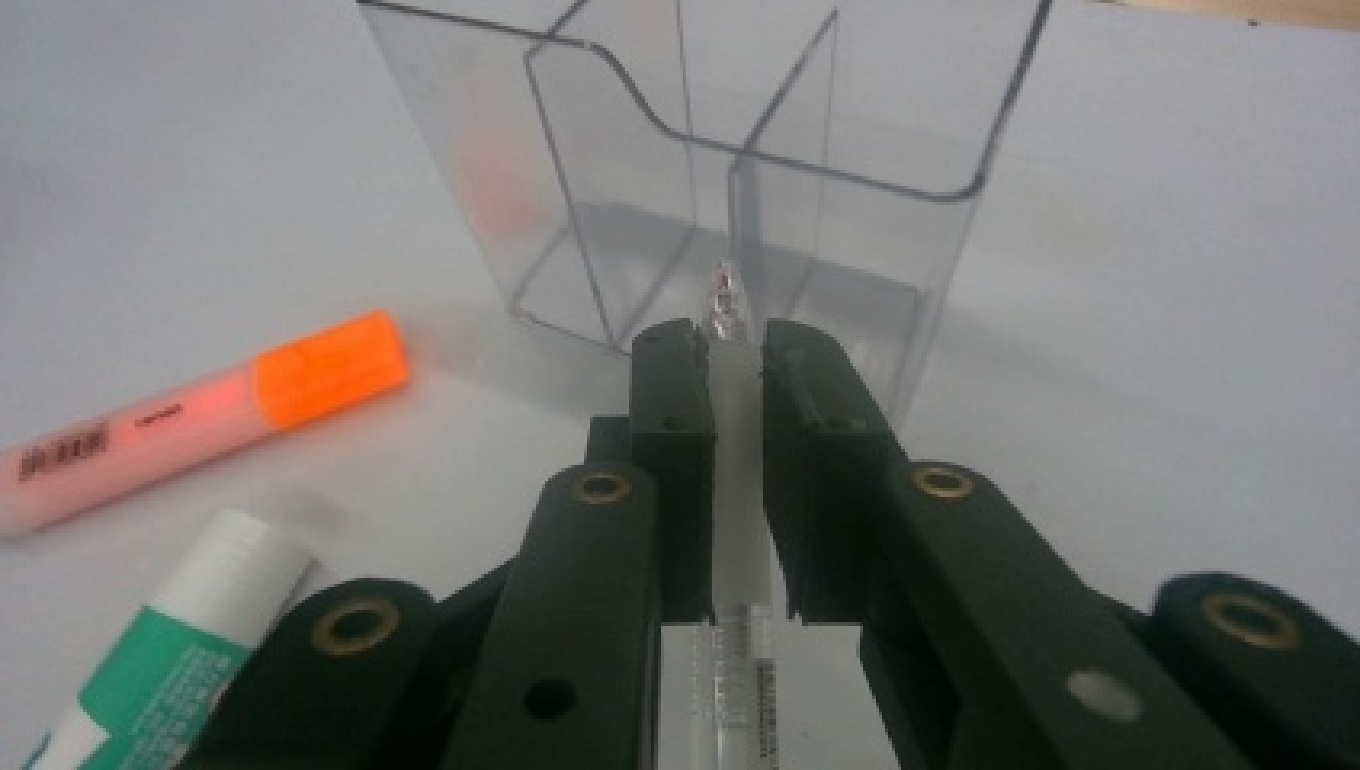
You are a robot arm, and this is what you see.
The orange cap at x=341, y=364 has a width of 23 mm.
